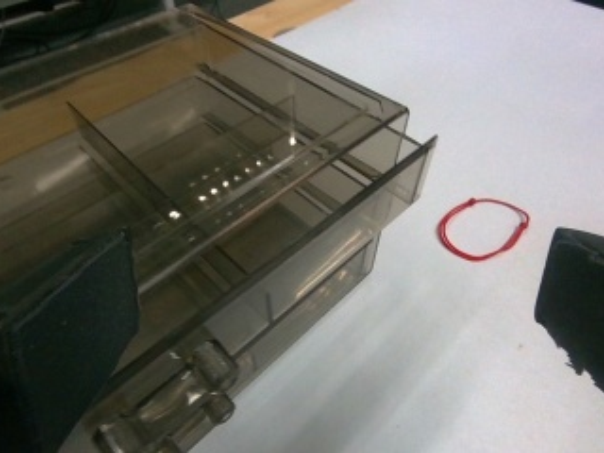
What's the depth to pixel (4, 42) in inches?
63.0 in.
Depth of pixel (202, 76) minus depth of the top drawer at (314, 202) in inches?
2.4 in.
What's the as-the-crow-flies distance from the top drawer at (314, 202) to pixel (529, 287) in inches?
5.8 in.
